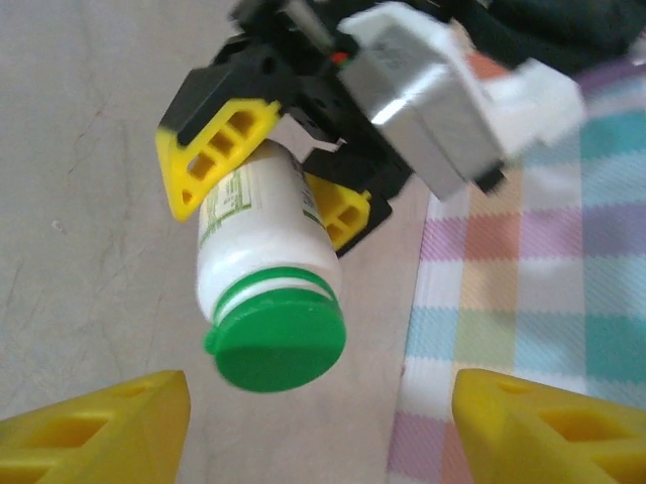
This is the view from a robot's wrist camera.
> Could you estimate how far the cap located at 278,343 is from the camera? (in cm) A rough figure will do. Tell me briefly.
About 12 centimetres.
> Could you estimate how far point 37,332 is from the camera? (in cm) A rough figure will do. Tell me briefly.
About 25 centimetres.
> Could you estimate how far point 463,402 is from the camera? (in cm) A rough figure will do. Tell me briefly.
About 9 centimetres.
